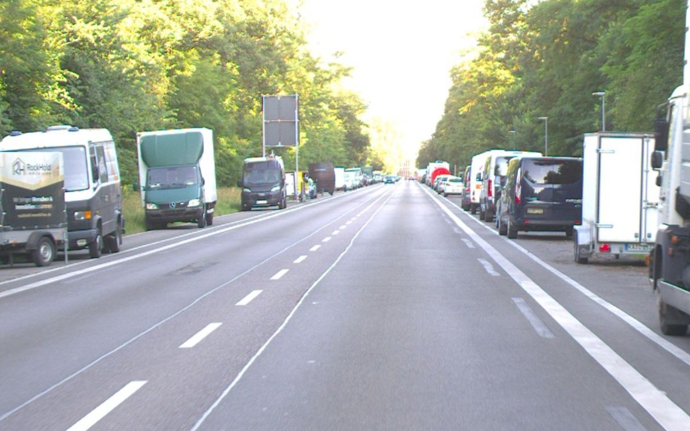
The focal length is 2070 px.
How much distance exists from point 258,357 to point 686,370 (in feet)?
11.9

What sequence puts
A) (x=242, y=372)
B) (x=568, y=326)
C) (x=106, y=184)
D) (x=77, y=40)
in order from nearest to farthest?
(x=242, y=372) < (x=568, y=326) < (x=106, y=184) < (x=77, y=40)

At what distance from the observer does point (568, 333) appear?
20268 millimetres

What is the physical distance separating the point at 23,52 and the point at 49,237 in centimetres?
2840

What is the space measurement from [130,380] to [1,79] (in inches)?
2102

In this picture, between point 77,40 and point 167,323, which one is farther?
point 77,40

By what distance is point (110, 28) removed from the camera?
7156 centimetres

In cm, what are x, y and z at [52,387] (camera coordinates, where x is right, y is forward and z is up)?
(-217, 1551, -127)

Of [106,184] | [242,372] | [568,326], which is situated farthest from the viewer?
[106,184]

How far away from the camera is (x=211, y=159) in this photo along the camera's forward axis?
68.1 m

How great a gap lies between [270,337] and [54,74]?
50326 mm

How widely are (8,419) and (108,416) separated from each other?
2.16 feet

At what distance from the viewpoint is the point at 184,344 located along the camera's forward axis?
62.7 feet

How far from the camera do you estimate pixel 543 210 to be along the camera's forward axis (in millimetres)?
49275

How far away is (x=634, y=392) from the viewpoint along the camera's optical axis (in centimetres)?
1471

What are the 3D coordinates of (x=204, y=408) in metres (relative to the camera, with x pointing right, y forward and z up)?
(-0.92, 13.67, -1.26)

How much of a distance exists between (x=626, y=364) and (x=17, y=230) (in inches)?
894

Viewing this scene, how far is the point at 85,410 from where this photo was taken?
13736 mm

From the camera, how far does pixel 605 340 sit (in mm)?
19459

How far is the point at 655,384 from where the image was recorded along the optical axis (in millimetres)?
15383

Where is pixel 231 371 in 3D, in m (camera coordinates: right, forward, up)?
(-0.88, 16.23, -1.21)

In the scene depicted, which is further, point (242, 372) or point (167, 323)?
point (167, 323)
